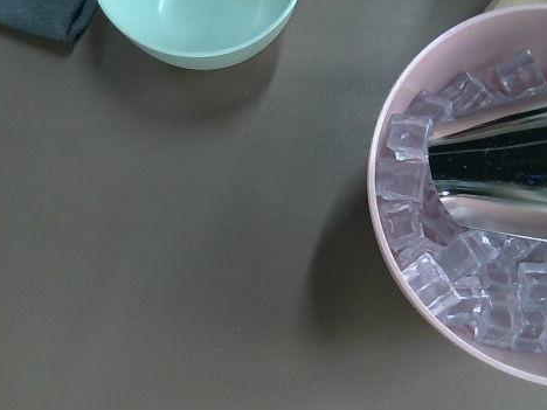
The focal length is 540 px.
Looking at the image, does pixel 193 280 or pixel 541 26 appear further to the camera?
pixel 193 280

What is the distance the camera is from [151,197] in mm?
366

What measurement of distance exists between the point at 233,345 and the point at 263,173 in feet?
0.379

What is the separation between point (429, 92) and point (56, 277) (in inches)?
10.20

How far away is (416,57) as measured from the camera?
0.911 ft

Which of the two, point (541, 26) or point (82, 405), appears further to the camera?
point (82, 405)

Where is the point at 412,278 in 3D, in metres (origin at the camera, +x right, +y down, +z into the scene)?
(0.074, 0.039, 0.286)

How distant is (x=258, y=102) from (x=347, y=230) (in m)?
0.109

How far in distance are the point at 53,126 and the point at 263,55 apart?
154mm

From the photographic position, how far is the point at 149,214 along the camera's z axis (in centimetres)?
36.3

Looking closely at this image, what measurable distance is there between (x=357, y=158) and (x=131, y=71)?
0.169 m

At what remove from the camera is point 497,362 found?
25.8 centimetres

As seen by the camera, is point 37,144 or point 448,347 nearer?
point 448,347

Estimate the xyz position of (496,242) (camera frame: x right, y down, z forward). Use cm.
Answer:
(12.3, 2.1, 29.4)

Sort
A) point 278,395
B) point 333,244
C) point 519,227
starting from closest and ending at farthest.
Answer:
point 519,227 < point 278,395 < point 333,244

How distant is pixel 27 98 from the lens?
1.260 feet

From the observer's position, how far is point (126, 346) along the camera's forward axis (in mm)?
343

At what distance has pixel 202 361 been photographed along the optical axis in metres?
0.339

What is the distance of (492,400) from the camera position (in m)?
0.331

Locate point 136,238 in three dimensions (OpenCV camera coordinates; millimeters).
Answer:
(-91, 23, 360)

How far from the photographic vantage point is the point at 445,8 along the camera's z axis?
397mm

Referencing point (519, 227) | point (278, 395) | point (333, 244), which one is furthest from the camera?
point (333, 244)

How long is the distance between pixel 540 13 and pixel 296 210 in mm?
181
